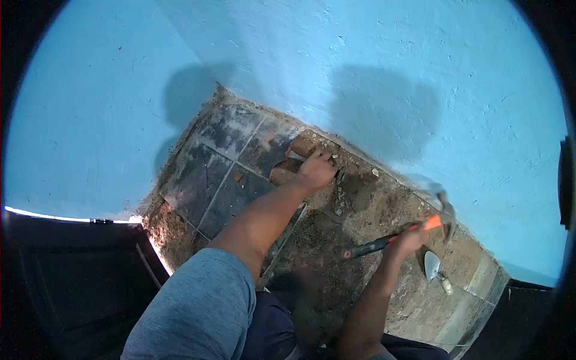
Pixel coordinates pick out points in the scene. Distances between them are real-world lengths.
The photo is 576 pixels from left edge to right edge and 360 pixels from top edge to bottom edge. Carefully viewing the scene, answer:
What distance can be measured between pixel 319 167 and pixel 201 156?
1.582 ft

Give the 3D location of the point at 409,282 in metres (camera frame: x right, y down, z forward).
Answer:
(0.459, 0.383, 0.520)

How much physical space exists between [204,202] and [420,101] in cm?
71.9

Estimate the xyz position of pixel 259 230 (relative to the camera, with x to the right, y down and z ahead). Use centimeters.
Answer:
(-4.7, 7.7, 28.4)

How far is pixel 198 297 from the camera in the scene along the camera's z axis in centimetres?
15.7

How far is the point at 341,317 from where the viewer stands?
52.8 centimetres

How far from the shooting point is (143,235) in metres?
0.632

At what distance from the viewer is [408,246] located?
34.2 centimetres

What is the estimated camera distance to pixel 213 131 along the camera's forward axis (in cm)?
70.3

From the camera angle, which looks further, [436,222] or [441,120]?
[436,222]

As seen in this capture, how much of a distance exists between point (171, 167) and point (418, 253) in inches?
42.17

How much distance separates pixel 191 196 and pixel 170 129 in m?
0.281

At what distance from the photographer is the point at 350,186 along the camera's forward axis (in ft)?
1.992

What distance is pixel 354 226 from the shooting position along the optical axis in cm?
58.2

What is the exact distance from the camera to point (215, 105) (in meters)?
0.723

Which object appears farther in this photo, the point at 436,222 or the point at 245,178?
the point at 245,178

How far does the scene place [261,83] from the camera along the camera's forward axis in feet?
1.681

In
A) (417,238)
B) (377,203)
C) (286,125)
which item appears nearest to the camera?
(417,238)

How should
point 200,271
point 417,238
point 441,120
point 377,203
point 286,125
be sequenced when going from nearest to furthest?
point 200,271, point 441,120, point 417,238, point 377,203, point 286,125

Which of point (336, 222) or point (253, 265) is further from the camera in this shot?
point (336, 222)

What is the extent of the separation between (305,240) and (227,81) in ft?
2.159

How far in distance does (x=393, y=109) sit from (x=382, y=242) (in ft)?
1.048

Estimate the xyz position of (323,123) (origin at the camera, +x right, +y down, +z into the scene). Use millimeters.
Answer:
(106, -181, 553)
